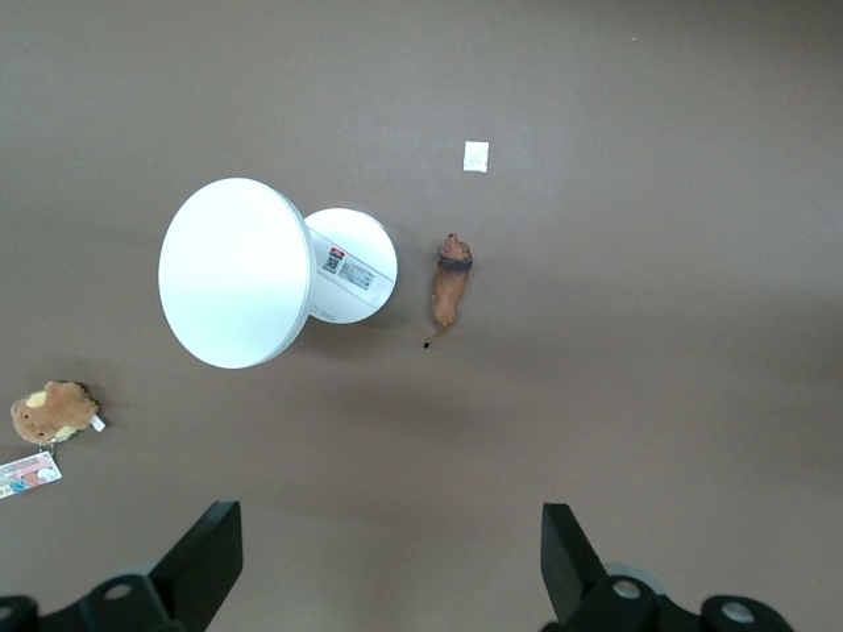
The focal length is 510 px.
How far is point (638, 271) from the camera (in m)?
0.55
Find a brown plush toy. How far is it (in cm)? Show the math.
Position in the image: (57, 411)
Edges: (41, 391), (68, 436)
Size in pixels = √((68 − 41)² + (436 − 391)²) = 52 px
True size ≈ 5.7 cm
Depth = focal length × true size / size in pixels = 510 × 5.7 / 52 = 55.9 cm
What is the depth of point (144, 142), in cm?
52.5
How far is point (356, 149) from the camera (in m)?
0.53
